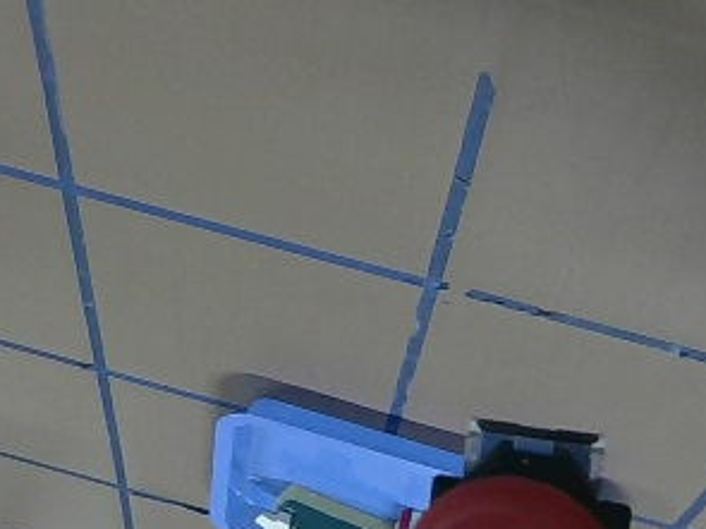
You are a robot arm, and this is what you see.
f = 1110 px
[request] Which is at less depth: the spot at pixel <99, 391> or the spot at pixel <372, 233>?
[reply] Looks like the spot at pixel <372, 233>.
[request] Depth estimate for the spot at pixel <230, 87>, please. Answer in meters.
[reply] About 0.594 m.
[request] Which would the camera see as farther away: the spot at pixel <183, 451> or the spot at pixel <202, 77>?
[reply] The spot at pixel <183, 451> is the more distant one.
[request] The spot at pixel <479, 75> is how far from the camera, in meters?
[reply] About 0.541 m from the camera.
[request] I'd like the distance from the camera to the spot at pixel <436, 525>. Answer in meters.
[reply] 0.203 m from the camera.
